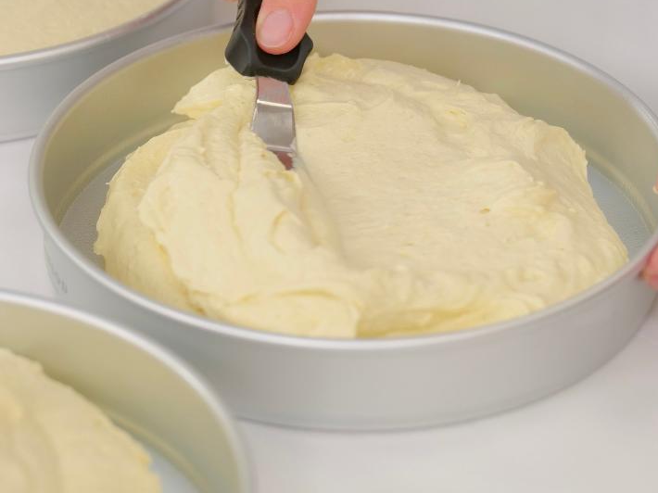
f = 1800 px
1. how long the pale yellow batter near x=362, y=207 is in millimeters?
183 mm
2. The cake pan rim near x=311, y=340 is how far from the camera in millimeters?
594 mm
